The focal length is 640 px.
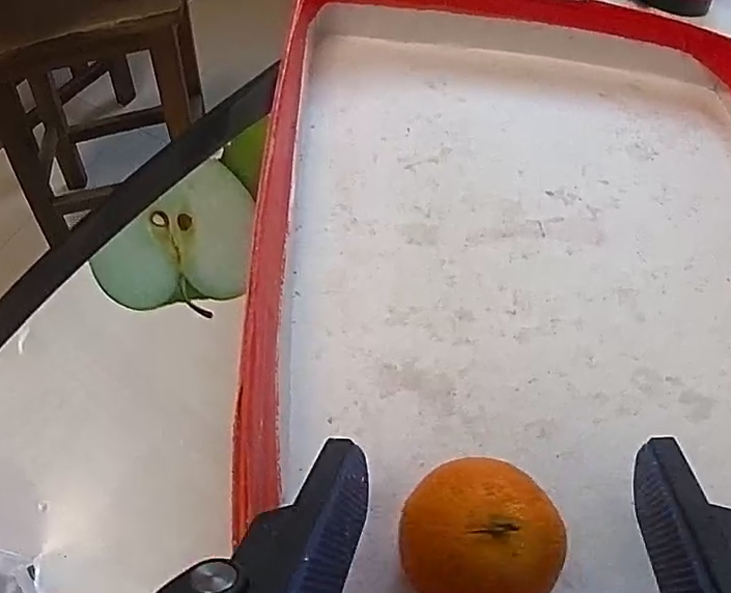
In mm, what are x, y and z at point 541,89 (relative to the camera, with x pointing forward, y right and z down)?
(245, 70, -85)

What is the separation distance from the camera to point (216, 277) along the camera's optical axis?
18.9 cm

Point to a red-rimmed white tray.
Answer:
(283, 231)

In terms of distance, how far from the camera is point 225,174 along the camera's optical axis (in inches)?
8.15

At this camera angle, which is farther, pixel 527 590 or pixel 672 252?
pixel 672 252

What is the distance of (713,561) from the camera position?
74 mm

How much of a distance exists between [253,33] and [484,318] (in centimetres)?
170.1

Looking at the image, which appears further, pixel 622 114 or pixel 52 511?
pixel 622 114

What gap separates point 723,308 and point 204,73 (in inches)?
62.79

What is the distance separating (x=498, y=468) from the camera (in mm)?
127

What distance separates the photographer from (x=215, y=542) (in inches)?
5.62

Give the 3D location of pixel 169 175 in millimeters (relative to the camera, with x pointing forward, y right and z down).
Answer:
(207, -67, -40)

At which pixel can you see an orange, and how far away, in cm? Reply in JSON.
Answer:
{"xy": [482, 539], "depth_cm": 11.3}

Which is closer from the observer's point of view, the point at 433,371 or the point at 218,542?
the point at 218,542

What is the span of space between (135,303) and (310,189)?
66 mm

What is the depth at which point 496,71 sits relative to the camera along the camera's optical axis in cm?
24.8

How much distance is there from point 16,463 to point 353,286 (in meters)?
0.107

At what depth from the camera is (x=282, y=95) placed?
183 mm

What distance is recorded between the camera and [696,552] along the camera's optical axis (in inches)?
3.07
